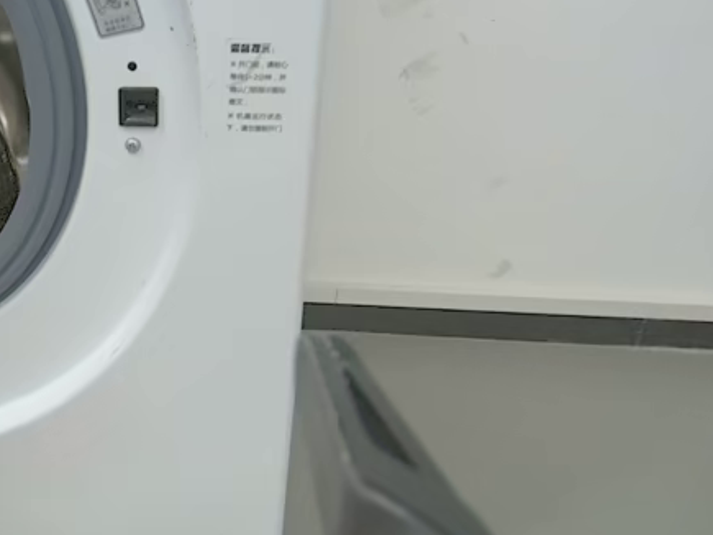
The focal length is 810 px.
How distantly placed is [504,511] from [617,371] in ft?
1.123

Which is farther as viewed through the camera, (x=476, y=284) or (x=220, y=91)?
(x=476, y=284)

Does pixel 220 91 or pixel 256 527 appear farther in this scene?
pixel 256 527

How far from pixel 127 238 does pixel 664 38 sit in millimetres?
786

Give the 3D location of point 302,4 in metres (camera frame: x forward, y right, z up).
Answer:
(0.414, -0.028, 0.129)

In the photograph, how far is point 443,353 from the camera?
46.17 inches

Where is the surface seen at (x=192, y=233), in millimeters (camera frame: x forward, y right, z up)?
(462, -93, 20)

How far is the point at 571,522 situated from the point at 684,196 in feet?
1.502

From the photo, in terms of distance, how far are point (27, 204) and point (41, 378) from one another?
0.126 m

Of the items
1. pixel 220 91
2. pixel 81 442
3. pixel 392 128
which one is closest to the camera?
pixel 220 91

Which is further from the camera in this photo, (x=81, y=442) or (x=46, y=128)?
(x=81, y=442)

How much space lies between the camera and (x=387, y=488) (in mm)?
87

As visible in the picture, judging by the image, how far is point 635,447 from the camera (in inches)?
40.79

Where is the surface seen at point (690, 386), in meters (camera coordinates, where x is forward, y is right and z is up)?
(1.167, 0.408, -0.154)

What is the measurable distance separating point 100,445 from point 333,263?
628mm

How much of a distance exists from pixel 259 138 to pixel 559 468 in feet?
2.207

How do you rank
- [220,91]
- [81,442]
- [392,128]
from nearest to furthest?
[220,91] → [81,442] → [392,128]

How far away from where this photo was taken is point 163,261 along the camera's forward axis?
18.90 inches

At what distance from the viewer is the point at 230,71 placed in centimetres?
42.3

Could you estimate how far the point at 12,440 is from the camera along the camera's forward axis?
1.700 feet

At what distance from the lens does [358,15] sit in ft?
3.294

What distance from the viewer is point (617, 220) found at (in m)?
1.150

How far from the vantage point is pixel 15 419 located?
51.6 cm
